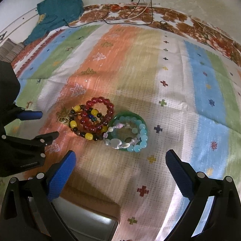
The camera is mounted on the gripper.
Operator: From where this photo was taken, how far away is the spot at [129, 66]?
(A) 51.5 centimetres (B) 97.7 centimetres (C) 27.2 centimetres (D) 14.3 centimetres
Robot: C
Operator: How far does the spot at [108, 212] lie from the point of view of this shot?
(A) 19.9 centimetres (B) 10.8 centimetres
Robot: B
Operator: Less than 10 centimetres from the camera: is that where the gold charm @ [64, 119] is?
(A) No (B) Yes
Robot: A
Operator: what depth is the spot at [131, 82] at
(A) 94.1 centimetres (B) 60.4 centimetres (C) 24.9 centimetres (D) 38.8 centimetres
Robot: C
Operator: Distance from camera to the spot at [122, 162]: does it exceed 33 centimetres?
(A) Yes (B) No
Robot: B
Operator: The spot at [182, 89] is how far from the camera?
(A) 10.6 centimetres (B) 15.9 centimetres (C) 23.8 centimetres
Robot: C
